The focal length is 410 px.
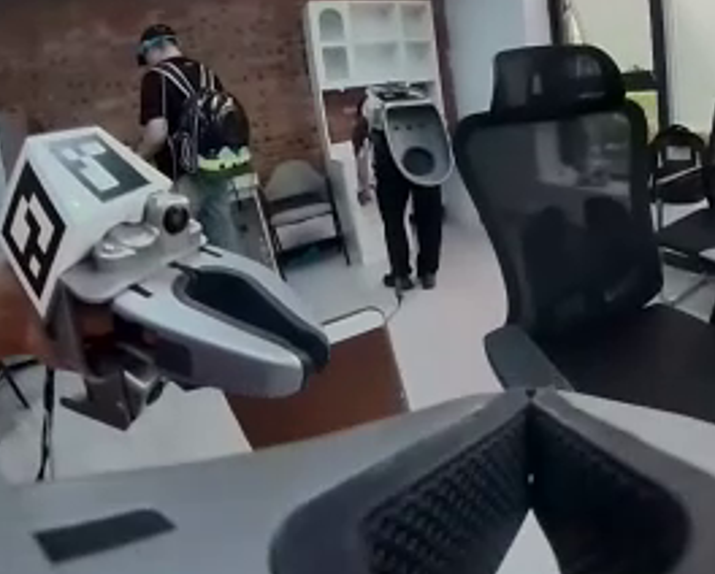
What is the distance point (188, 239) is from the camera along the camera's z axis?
28.1 cm

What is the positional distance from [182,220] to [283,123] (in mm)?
3207

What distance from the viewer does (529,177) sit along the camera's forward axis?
2.726 ft

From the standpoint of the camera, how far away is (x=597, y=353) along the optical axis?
84.0cm

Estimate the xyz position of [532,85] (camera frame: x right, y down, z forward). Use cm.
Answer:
(36.0, -44.3, 76.6)

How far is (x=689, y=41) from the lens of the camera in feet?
4.780

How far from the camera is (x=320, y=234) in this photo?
11.487 ft

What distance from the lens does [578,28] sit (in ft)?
7.198

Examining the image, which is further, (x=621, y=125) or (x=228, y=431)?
(x=228, y=431)

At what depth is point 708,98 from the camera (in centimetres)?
149.8

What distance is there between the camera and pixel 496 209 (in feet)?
2.782

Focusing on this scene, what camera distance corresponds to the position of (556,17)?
7.508 ft

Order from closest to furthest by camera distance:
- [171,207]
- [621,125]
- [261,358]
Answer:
[261,358] < [171,207] < [621,125]

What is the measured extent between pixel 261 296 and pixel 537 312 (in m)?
0.754

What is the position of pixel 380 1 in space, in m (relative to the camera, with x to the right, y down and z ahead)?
(0.020, -2.186, 2.788)

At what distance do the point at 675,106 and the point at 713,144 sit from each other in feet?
2.161

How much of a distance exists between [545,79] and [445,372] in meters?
1.306

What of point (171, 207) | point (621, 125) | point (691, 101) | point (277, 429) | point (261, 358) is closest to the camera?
point (261, 358)

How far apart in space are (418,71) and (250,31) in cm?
136.2

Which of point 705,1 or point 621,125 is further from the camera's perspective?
point 705,1

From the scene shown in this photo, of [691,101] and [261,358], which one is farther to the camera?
[691,101]

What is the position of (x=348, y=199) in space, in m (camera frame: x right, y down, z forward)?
(-0.082, -0.606, 2.933)

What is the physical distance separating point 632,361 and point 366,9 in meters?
3.110
